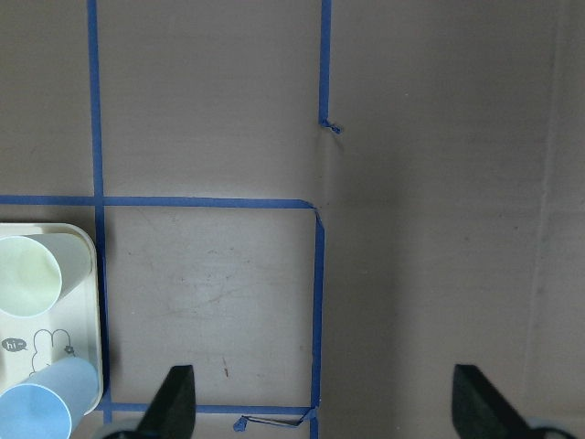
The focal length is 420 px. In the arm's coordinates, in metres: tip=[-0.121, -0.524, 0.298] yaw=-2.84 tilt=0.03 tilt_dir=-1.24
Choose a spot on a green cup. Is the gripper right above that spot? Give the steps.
Green cup: pixel (28, 275)
Spot straight below the gripper: (308, 251)
Error right in the picture ≈ -0.297 m
Error up in the picture ≈ -0.018 m
Picture right, in the arm's axes = (cos(yaw), sin(yaw)) = (cos(-2.84), sin(-2.84)) = (-0.955, -0.297)
Picture up, in the arm's axes = (-sin(yaw), cos(yaw)) = (0.297, -0.955)
Move = error right · picture right + error up · picture up = -0.297 · (-0.955, -0.297) + (-0.018) · (0.297, -0.955) = (0.278, 0.105) m
Target = tip + move = (-0.121, -0.524) + (0.278, 0.105) = (0.157, -0.419) m
Length of the move = √(0.278² + 0.105²) = 0.297 m
Lined up (within 0.02 m)? 0.297 ≥ 0.02, so no
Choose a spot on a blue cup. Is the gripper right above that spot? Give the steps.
Blue cup: pixel (42, 412)
Spot straight below the gripper: (308, 251)
Error right in the picture ≈ -0.287 m
Error up in the picture ≈ -0.165 m
Picture right, in the arm's axes = (cos(yaw), sin(yaw)) = (cos(-2.84), sin(-2.84)) = (-0.955, -0.297)
Picture up, in the arm's axes = (-sin(yaw), cos(yaw)) = (0.297, -0.955)
Move = error right · picture right + error up · picture up = -0.287 · (-0.955, -0.297) + (-0.165) · (0.297, -0.955) = (0.225, 0.243) m
Target = tip + move = (-0.121, -0.524) + (0.225, 0.243) = (0.104, -0.281) m
Length of the move = √(0.225² + 0.243²) = 0.331 m
Lined up (within 0.02 m)? 0.331 ≥ 0.02, so no
